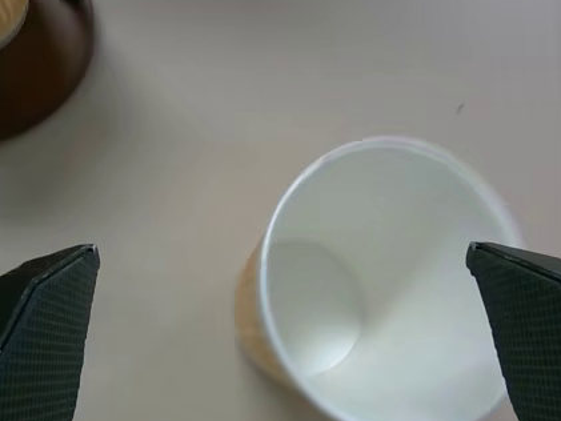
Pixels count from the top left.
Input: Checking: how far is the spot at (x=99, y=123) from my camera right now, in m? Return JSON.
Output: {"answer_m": 0.212}
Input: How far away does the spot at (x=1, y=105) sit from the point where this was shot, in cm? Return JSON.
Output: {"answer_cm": 19.5}
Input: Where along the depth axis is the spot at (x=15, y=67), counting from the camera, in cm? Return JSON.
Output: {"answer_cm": 20.0}
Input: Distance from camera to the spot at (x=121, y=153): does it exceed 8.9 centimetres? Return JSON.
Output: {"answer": true}
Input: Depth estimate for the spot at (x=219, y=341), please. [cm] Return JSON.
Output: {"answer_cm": 20.5}
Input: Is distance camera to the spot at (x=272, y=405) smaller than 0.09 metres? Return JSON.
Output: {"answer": false}
